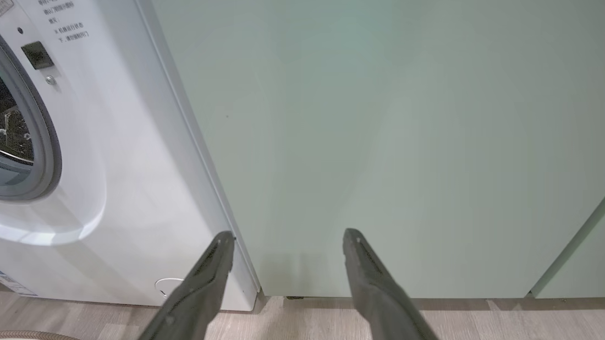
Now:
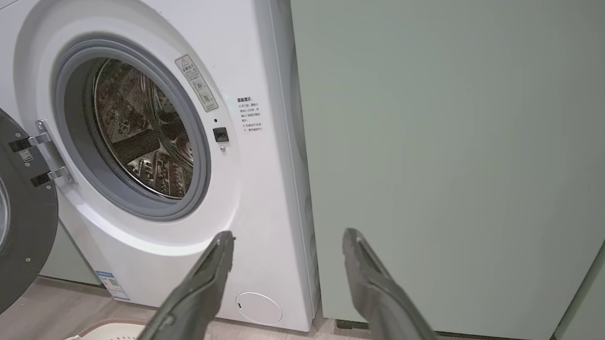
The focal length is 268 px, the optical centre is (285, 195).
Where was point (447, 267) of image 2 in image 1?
[412, 230]
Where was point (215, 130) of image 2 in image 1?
[27, 49]
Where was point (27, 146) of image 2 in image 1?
out of view
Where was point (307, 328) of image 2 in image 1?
[249, 307]
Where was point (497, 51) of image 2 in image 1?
out of view
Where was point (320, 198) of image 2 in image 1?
[224, 150]
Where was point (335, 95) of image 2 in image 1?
out of view
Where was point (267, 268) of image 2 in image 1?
[179, 251]
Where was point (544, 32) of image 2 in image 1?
out of view
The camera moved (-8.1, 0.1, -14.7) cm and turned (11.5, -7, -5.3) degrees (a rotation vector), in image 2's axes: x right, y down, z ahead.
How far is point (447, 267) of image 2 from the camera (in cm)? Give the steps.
Match in image 1: (412, 230)
Lens distortion: small
With the camera's turn undone = (412, 230) rotated by (-11.5, 7, 5.3) degrees = (456, 307)
Disparity in y = 307 - 267 = 40 px
Pixels from centre = 307 - 195 = 112 px
Depth = (focal length * move down - pixels from centre * move ahead) / disparity = (268 * 0.1 - 112 * (-14.7)) / 40 = (26.8 - (-1646.4)) / 40 = 1673.2 / 40 = 41.8 cm
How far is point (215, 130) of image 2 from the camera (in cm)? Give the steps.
Match in image 1: (27, 49)
Lens distortion: too large to triangulate
Depth ~ 42.4 cm
